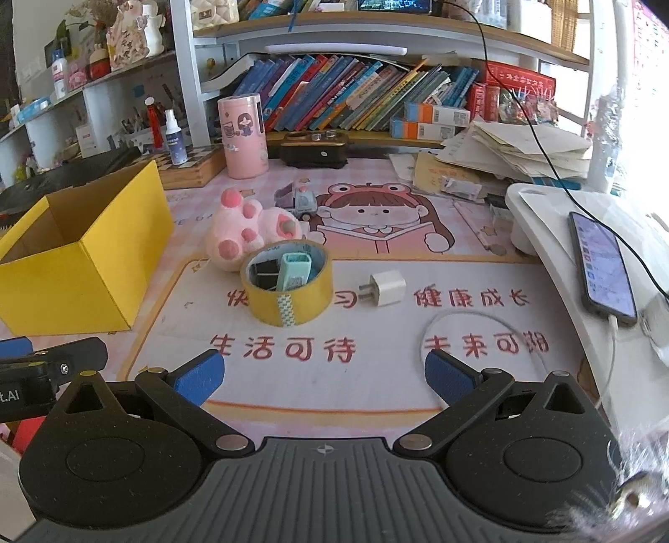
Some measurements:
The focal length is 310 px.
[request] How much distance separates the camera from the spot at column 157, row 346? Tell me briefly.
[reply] The estimated depth of the spot at column 157, row 346 from the camera is 10.8 in.
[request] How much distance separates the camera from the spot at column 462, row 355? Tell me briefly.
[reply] The estimated depth of the spot at column 462, row 355 from the camera is 10.0 in.
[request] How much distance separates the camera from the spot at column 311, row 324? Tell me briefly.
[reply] The estimated depth of the spot at column 311, row 324 from the camera is 11.6 in.
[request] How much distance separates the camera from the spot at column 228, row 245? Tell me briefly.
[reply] The estimated depth of the spot at column 228, row 245 from the camera is 12.1 in.
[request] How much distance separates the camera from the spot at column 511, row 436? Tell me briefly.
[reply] The estimated depth of the spot at column 511, row 436 from the camera is 2.0 in.
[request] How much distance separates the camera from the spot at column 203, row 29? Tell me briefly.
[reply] The estimated depth of the spot at column 203, row 29 from the camera is 19.0 in.
